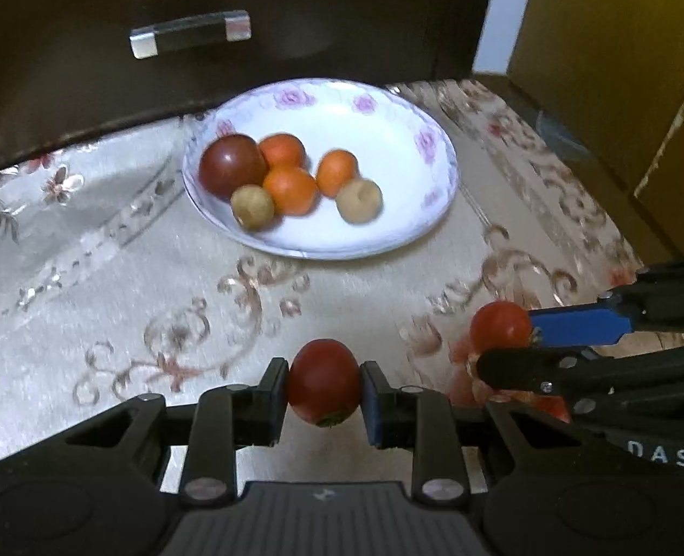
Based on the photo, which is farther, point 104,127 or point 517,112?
point 517,112

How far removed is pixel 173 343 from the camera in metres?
0.203

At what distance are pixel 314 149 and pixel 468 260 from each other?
136 millimetres

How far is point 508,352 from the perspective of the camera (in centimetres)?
15.5

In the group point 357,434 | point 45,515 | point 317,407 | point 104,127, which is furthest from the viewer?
point 104,127

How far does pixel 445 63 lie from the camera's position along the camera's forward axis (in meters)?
0.346

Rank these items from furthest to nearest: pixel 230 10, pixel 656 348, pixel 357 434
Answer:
pixel 230 10 → pixel 656 348 → pixel 357 434

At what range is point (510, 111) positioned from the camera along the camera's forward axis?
0.359 m

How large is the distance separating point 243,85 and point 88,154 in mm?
143

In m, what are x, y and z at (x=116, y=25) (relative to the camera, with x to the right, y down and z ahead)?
(-0.164, -0.187, 0.220)

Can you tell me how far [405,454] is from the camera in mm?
180

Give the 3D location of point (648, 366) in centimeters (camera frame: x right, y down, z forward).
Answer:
(9.5, 2.7, 9.6)

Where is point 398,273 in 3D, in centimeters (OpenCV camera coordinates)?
(3.4, -0.3, 24.0)

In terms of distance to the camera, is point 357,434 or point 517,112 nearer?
point 357,434

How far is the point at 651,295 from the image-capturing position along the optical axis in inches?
5.50

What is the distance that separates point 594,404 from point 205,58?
0.330m

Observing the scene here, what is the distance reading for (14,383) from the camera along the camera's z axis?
17.0cm

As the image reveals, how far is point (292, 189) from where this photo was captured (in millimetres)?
233

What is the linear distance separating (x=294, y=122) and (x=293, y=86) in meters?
0.032

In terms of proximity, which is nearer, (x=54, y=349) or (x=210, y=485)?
(x=210, y=485)

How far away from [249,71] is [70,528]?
332mm

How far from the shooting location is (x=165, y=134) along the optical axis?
290 millimetres

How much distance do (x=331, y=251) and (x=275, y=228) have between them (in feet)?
0.158
